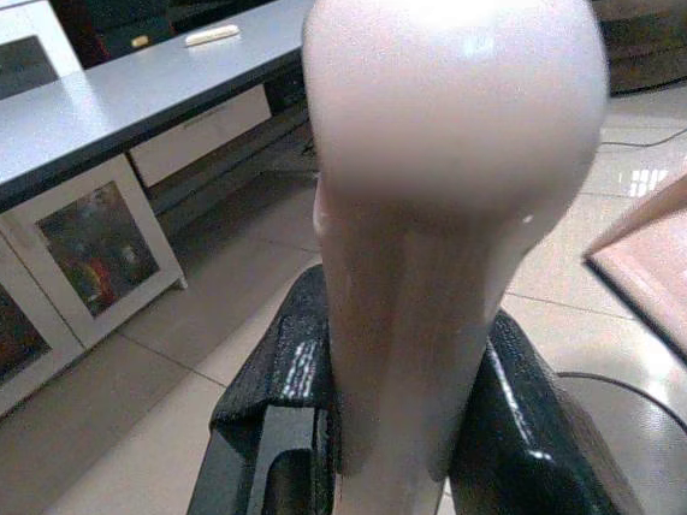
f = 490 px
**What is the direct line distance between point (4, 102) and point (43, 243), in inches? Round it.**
13 inches

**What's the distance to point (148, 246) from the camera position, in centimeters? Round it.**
134 centimeters

